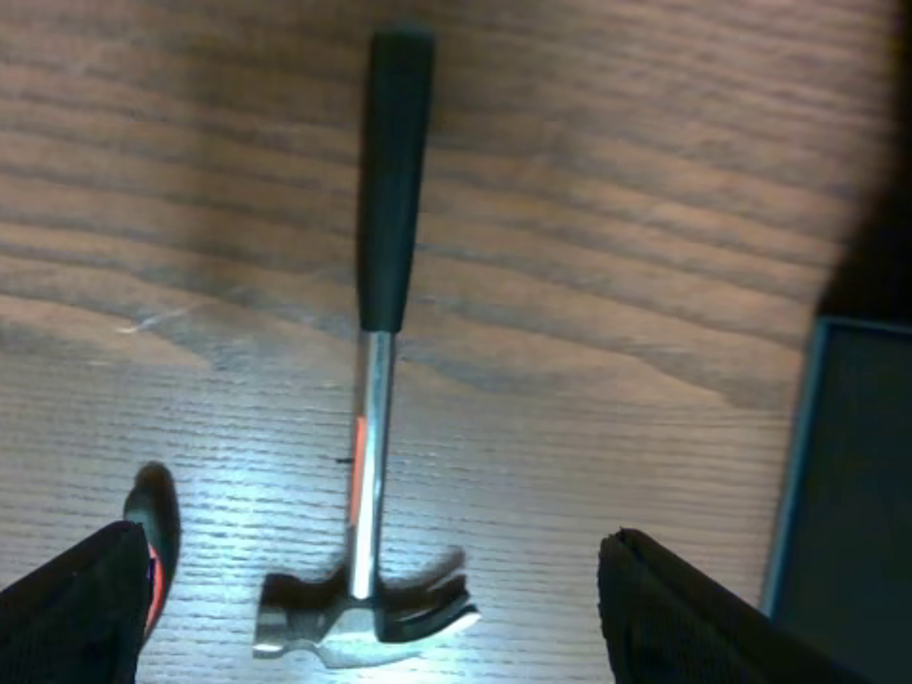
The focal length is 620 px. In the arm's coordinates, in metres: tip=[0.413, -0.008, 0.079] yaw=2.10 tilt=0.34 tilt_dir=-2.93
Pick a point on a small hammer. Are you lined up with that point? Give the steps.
Small hammer: at (339, 618)
Going straight down, the gripper lands at: (341, 415)
Offset right in the image ≈ -0.001 m
Offset up in the image ≈ -0.060 m
Image right, in the arm's axes = (cos(yaw), sin(yaw)) = (cos(2.10), sin(2.10)) = (-0.505, 0.863)
Image up, in the arm's axes = (-sin(yaw), cos(yaw)) = (-0.863, -0.505)
Move = offset right · image right + offset up · image up = -0.001 · (-0.505, 0.863) + (-0.060) · (-0.863, -0.505) = (0.052, 0.029) m
Target = tip + move = (0.413, -0.008) + (0.052, 0.029) = (0.465, 0.021) m
Length of the move = √(0.052² + 0.029²) = 0.060 m
Lined up (within 0.02 m)? 0.060 ≥ 0.02, so no
